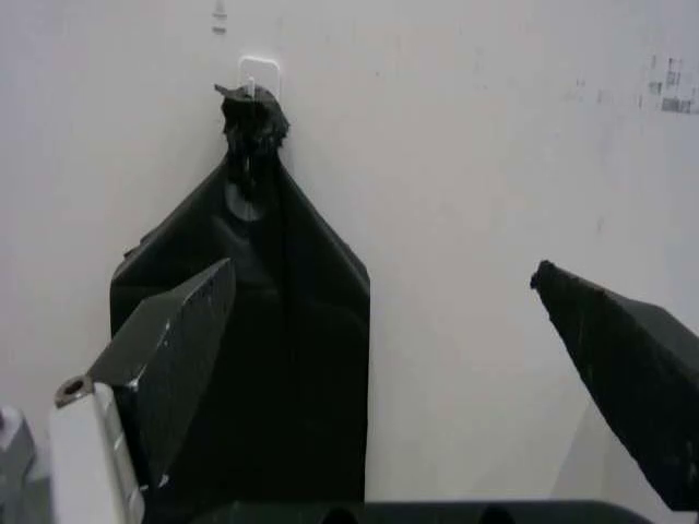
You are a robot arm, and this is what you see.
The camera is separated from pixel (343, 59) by 44.0 centimeters.
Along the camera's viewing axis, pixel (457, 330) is 47.5 centimeters out.
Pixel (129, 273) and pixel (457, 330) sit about 41.0 centimeters from each other.
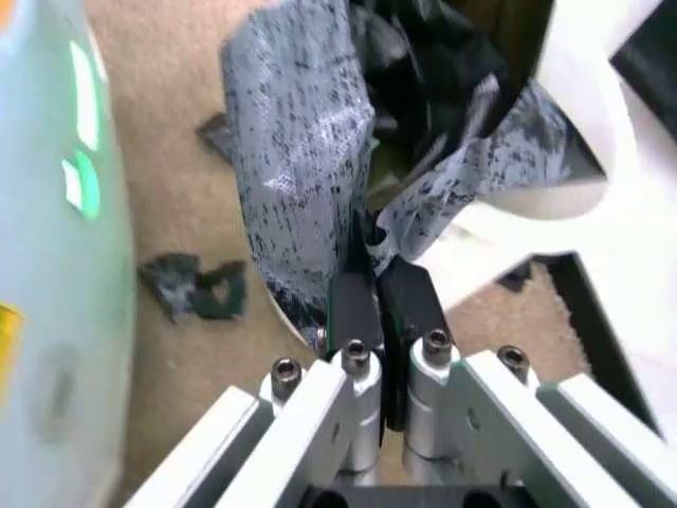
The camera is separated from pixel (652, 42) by 40.4 centimeters.
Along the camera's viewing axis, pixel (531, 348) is 51.5 centimeters out.
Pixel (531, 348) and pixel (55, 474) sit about 55.6 centimeters from each other.
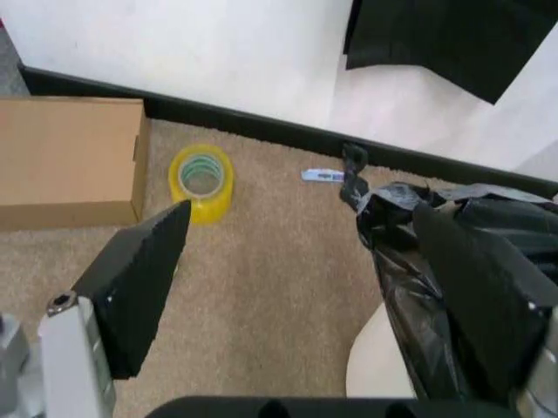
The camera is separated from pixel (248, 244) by 54.9 centimeters.
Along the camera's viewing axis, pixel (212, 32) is 51.8 centimeters out.
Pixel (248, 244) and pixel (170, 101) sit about 29.7 centimeters from each other.
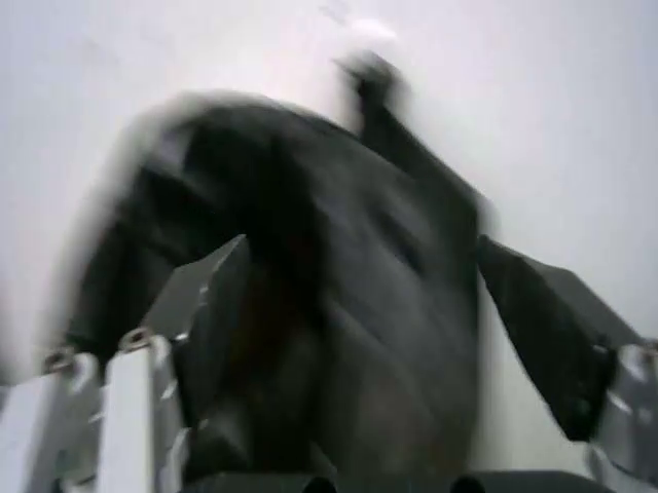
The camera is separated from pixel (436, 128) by 48.4 centimeters.
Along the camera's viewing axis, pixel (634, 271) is 49.3 centimeters out.
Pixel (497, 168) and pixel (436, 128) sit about 10.0 centimeters from each other.
